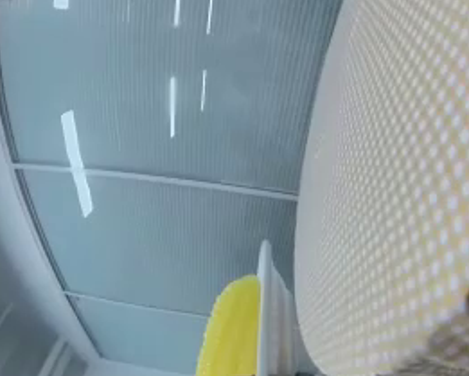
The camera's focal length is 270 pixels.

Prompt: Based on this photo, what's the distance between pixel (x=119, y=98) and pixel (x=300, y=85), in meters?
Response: 0.779 m

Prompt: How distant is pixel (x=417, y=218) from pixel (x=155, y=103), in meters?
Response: 1.174 m

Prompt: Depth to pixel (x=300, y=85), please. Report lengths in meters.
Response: 1.068 m

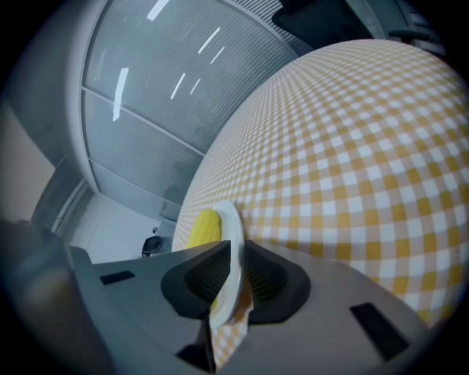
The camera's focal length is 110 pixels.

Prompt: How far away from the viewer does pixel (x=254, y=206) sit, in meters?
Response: 0.133 m

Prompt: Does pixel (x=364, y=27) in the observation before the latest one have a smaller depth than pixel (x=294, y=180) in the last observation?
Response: no

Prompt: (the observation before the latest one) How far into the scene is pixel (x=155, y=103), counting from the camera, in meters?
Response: 1.197 m

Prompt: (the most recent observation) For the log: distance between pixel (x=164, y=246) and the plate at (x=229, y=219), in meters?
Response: 2.363 m

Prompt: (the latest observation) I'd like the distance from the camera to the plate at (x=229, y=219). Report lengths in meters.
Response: 0.151 m

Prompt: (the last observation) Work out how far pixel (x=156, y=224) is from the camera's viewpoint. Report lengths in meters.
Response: 2.146 m

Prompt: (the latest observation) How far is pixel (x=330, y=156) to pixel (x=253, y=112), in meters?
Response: 0.319 m

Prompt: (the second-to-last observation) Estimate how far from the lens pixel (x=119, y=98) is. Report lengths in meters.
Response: 1.205 m

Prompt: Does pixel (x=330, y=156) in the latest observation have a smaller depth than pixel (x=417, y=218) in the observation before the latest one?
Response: yes

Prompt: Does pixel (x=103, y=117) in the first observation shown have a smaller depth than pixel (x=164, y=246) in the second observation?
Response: yes

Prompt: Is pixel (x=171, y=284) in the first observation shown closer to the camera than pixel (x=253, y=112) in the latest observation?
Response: no

